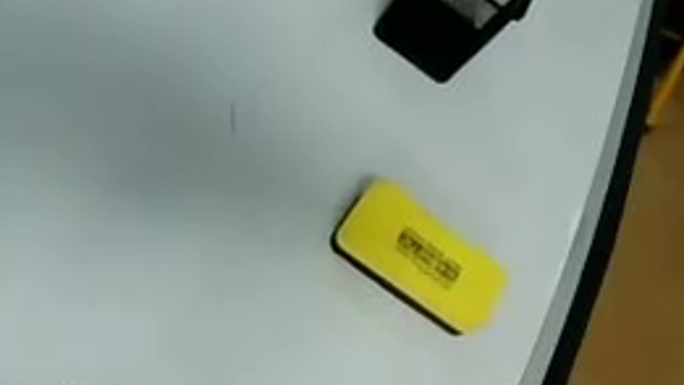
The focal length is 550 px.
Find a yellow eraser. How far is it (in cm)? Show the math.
Position in the image: (402, 244)
Edge pixels: (351, 207), (492, 312)
Size in pixels = √((492 − 351)² + (312 − 207)²) = 176 px
Physical size ≈ 11.1 cm
Depth = focal length × physical size ÷ size in pixels = 550 × 11.1 ÷ 176 = 34.7 cm
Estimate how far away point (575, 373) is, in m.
1.297
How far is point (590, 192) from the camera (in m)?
0.452
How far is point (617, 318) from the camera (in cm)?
141.1
